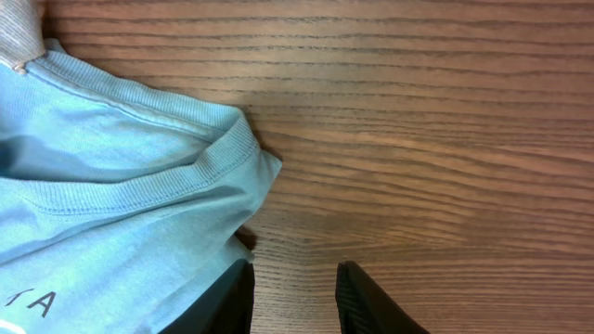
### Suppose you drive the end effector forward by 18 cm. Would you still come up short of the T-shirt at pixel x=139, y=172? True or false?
false

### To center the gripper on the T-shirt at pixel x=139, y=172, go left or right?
left

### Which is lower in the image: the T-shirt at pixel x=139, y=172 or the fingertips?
the fingertips

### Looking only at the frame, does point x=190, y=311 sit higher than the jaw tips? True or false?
false

